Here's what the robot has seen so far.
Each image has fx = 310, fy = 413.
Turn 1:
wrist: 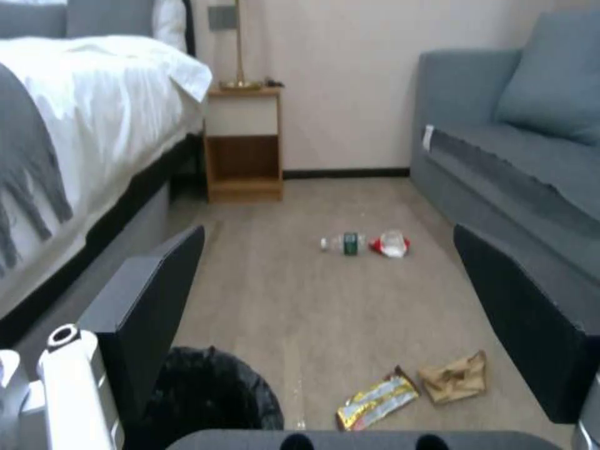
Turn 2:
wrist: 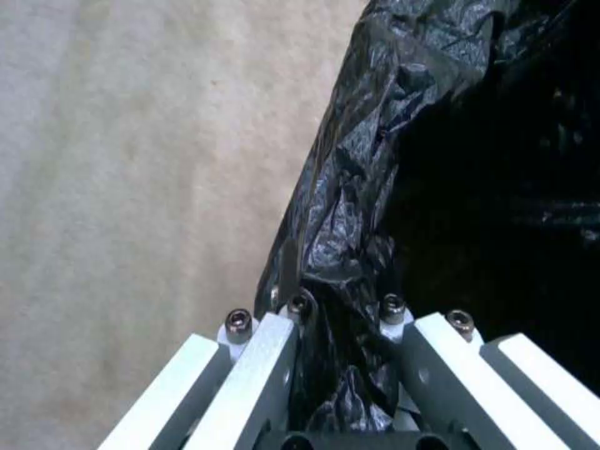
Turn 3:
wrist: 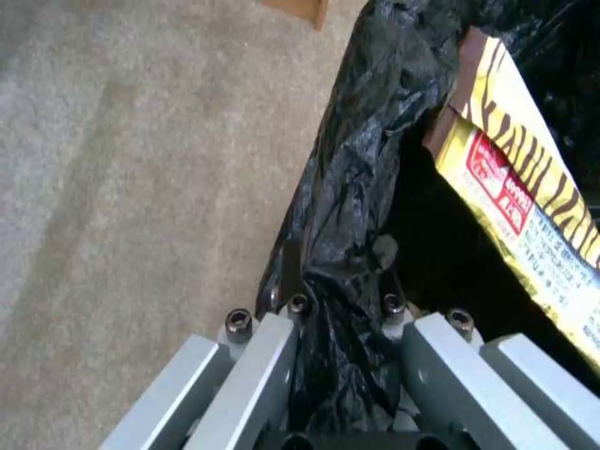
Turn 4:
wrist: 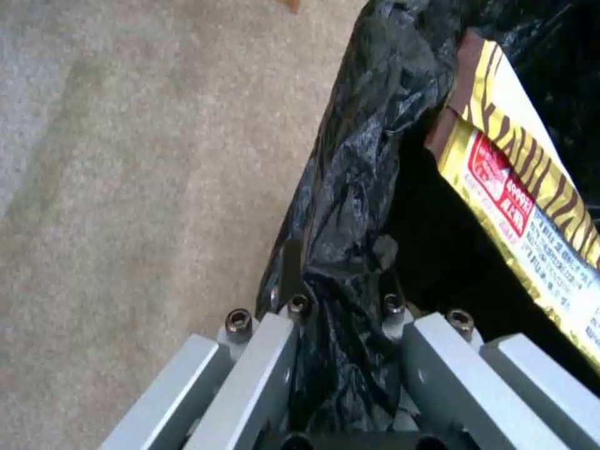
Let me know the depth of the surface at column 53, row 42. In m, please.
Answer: 0.44 metres
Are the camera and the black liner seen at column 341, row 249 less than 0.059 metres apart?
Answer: no
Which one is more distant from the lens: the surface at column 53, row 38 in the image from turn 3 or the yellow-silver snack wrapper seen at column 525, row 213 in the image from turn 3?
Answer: the surface at column 53, row 38 in the image from turn 3
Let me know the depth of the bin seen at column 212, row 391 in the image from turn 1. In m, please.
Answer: 0.40 metres
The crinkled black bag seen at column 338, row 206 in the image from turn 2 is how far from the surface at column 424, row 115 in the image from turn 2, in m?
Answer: 0.05 metres
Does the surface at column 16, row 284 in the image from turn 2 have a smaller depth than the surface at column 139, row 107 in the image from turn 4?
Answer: yes
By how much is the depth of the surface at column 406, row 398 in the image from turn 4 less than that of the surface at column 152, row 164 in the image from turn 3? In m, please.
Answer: 0.34 metres
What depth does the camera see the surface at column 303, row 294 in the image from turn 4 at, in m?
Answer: 0.10 metres
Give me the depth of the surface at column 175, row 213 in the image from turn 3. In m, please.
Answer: 0.42 metres
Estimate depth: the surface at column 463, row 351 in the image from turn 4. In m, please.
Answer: 0.07 metres
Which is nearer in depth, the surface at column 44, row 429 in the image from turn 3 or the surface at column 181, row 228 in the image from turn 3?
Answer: the surface at column 44, row 429 in the image from turn 3
